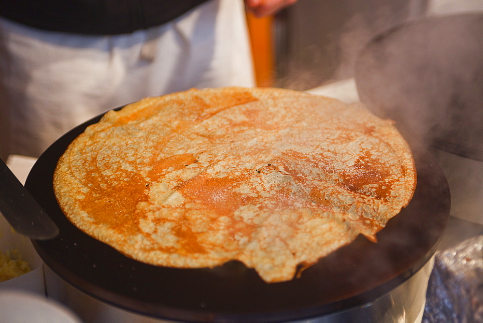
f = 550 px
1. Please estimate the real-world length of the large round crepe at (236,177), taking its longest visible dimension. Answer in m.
0.340 m
